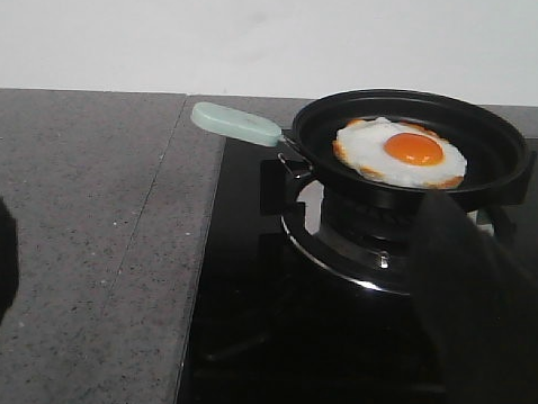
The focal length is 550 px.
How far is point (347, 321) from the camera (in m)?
0.36
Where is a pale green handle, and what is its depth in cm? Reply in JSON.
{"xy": [215, 118], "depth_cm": 37.2}
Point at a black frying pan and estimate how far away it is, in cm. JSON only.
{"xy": [493, 146], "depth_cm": 42.7}
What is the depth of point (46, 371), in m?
0.33
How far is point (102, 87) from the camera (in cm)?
72.5
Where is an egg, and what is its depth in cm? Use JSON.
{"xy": [403, 154], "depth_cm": 41.0}
